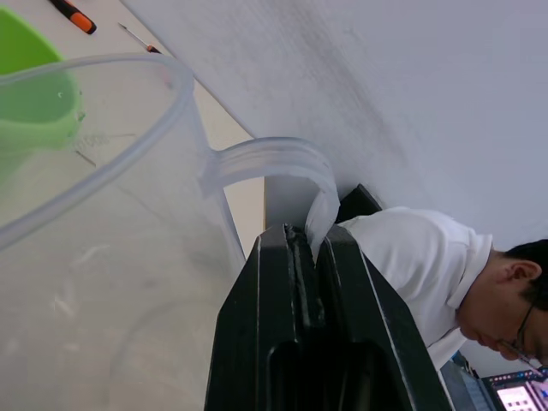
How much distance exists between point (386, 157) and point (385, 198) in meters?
0.118

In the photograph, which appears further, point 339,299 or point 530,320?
point 530,320

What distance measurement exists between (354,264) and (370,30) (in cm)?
61.2

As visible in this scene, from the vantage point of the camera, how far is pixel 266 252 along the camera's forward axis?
0.233ft

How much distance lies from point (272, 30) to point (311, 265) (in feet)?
1.921

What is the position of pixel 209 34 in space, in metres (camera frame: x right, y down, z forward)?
(-0.111, -0.287, 0.568)

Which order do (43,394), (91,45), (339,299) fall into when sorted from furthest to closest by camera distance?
(91,45)
(43,394)
(339,299)

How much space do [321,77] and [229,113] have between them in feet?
0.614

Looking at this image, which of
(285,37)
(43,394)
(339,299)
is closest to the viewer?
(339,299)

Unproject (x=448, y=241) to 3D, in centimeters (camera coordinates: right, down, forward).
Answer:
(35.6, 8.0, 68.1)

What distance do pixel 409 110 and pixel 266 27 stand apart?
326mm

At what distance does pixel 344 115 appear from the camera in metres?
0.682

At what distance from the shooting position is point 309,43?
23.13 inches

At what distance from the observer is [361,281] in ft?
0.214

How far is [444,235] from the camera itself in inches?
26.65

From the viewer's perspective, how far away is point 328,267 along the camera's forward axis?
2.69 inches

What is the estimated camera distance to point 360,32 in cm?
57.7

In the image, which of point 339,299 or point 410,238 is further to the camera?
point 410,238

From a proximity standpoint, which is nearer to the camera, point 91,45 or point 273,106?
point 91,45

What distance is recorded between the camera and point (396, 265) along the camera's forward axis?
0.656m

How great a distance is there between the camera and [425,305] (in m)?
0.712

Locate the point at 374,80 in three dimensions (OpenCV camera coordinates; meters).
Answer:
(0.191, -0.233, 0.634)
